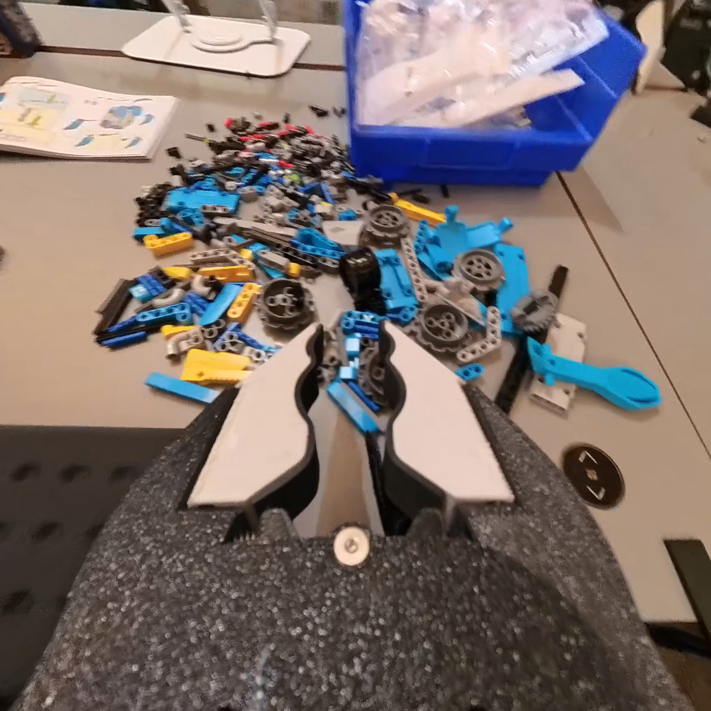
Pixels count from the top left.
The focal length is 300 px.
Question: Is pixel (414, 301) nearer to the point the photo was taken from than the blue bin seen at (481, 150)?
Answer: yes

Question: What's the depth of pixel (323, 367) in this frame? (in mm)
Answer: 192 millimeters

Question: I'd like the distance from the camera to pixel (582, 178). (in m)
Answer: 0.312 meters

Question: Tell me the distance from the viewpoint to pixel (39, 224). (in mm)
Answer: 243 millimeters

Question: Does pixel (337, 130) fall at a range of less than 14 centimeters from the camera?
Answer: no

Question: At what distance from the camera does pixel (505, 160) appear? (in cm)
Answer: 25.9 centimeters

